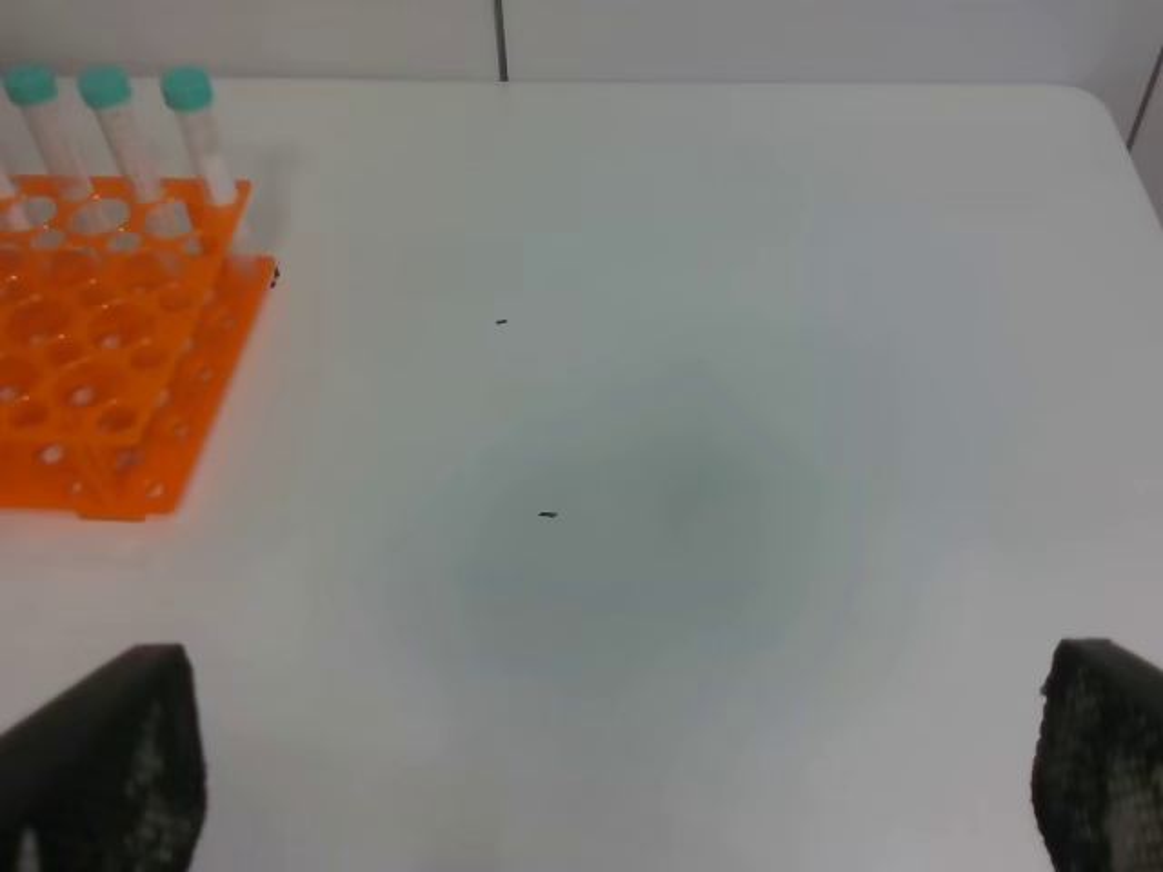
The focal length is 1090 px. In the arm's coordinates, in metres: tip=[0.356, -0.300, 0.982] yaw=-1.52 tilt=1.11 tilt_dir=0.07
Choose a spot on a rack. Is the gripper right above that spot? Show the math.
Rack: at (109, 362)
Going straight down, the gripper lands: below the image
Error right in the image ≈ -0.206 m
Error up in the image ≈ 0.271 m
Image right, in the arm's axes = (cos(yaw), sin(yaw)) = (cos(-1.52), sin(-1.52)) = (0.051, -0.999)
Image up, in the arm's axes = (-sin(yaw), cos(yaw)) = (0.999, 0.051)
Move = error right × image right + error up × image up = -0.206 × (0.051, -0.999) + 0.271 × (0.999, 0.051) = (0.260, 0.220) m
Goal = tip + move = (0.356, -0.300) + (0.260, 0.220) = (0.616, -0.080) m
Distance to move = √(0.260² + 0.220²) = 0.341 m
Lined up (within 0.02 m)? 0.341 ≥ 0.02, so no
